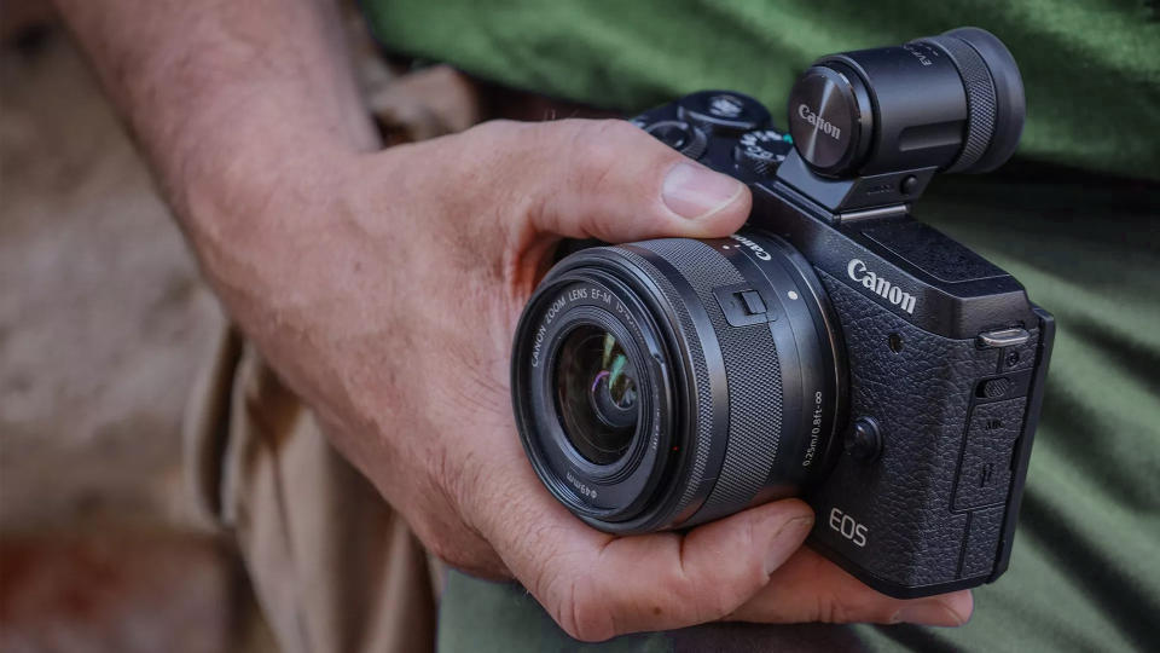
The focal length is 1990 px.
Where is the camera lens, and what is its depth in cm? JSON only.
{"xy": [677, 380], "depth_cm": 40.1}
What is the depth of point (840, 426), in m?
0.426
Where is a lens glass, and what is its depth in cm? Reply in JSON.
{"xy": [597, 394], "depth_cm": 43.8}
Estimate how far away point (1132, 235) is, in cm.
46.6
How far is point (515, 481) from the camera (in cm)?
44.9
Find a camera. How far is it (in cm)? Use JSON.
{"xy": [807, 333], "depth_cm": 42.0}
